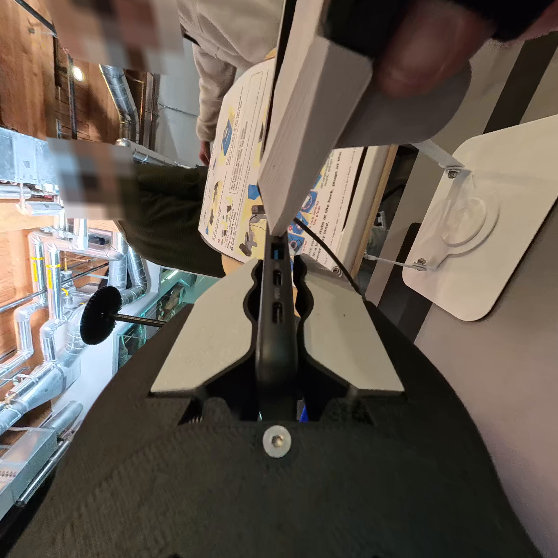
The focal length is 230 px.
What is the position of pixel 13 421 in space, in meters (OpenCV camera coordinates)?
(-2.515, 1.346, 2.216)

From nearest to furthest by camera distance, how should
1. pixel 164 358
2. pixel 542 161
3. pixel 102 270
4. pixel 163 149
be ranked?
pixel 164 358
pixel 542 161
pixel 102 270
pixel 163 149

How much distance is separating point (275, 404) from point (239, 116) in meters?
0.438

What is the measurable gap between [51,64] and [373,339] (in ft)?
11.606

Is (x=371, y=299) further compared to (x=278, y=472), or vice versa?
(x=371, y=299)

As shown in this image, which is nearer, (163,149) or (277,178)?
(277,178)

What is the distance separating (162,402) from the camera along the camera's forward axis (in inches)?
2.36

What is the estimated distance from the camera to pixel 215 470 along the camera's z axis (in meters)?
0.045

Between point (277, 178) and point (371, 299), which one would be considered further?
point (371, 299)

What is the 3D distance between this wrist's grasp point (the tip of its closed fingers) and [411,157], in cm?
187.7

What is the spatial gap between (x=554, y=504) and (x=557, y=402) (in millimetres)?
78

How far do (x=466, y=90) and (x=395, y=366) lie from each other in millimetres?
85

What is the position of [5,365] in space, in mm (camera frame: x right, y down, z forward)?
(-2625, 828, 2249)

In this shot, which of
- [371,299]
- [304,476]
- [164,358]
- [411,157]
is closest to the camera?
[304,476]

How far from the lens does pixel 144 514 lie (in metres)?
0.040

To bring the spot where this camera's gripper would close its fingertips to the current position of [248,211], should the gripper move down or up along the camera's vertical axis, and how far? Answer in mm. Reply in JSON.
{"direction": "up", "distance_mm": 93}

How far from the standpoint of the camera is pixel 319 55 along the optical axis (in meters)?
0.050

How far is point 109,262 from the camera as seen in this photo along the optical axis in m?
3.113

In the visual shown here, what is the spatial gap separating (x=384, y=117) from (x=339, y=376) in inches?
3.08

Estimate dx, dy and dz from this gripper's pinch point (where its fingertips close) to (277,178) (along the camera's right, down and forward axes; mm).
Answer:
(-1, -24, -61)

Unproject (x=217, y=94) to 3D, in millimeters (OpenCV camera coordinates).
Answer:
(-242, -728, 921)

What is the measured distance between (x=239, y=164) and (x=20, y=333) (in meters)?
3.296

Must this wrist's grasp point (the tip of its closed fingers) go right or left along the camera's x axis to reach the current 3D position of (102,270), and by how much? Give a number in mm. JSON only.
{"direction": "left", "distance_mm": 2632}

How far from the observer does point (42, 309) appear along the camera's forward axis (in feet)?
8.882

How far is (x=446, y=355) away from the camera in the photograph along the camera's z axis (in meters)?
0.306

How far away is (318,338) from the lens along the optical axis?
0.077 meters

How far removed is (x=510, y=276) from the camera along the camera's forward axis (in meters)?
0.249
